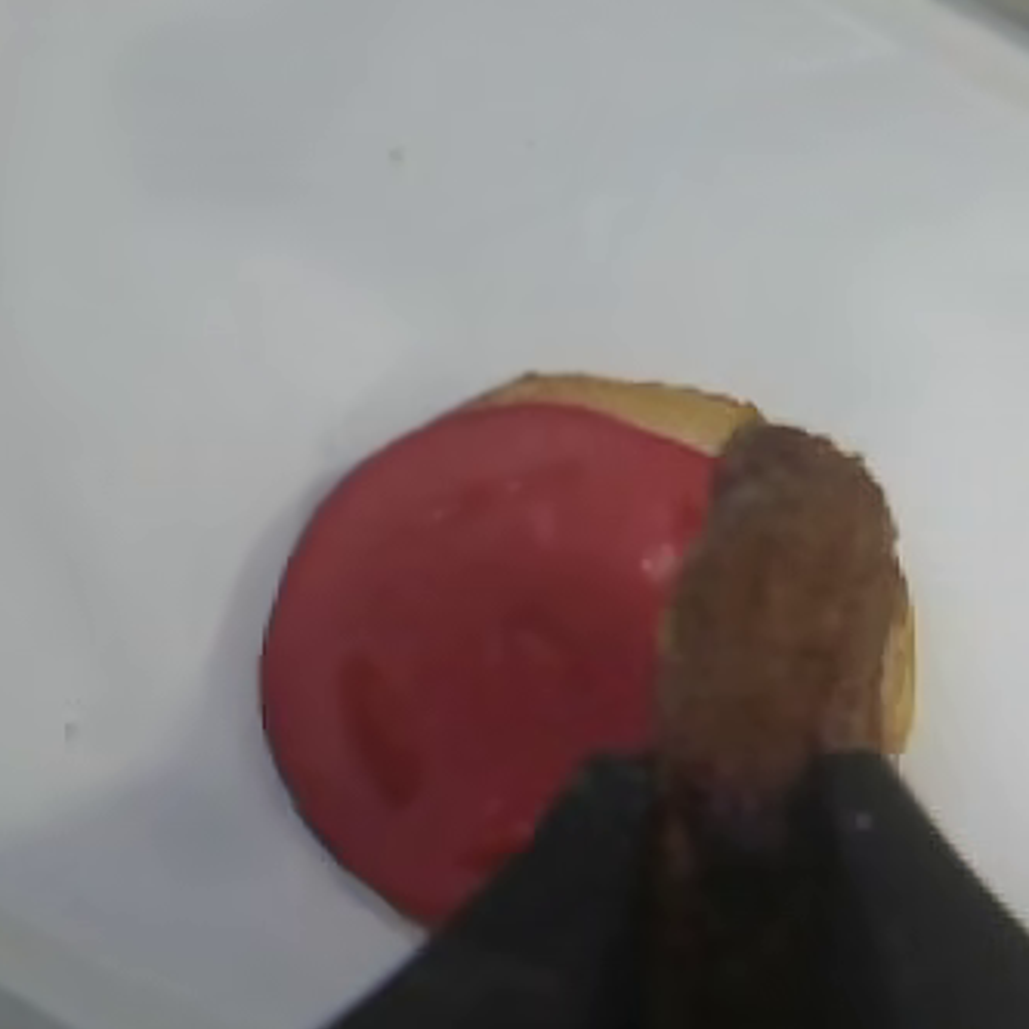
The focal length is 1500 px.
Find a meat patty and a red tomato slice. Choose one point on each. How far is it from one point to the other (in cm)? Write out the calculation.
Meat patty: pixel (777, 588), depth ≈ 12.1 cm
Red tomato slice: pixel (474, 656), depth ≈ 22.2 cm
Difference across the image ≈ 4.4 cm
Depth difference = 22.2 − 12.1 = 10.1 cm
Distance = √(difference across the image² + depth difference²) = √(4.4² + 10.1²) = 11.0 cm
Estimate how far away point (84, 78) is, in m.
0.258
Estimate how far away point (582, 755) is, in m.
0.221
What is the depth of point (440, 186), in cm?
26.1
